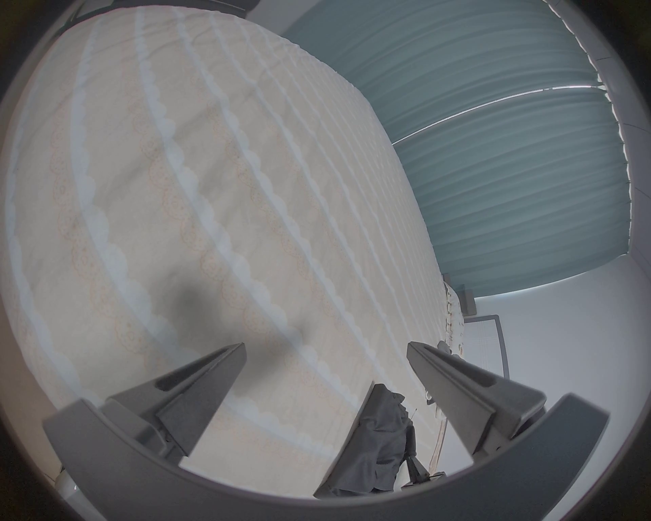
closer one? the spot at pixel (316, 251) / the spot at pixel (391, 348)
Answer in a sentence. The closer one is the spot at pixel (316, 251).
Distance of the spot at pixel (481, 278) relative to the spot at pixel (203, 280)? Tell me briefly. About 2099 millimetres apart.
Let me check the distance from the spot at pixel (391, 348) to the spot at pixel (316, 251). Tell me briefly. About 254 millimetres.
Give the depth of the spot at pixel (351, 203) relative to the camera. Tell me briefly. 304 millimetres.
Looking at this photo, what's the depth of the spot at pixel (340, 253)? Tell me briefly. 247 millimetres.
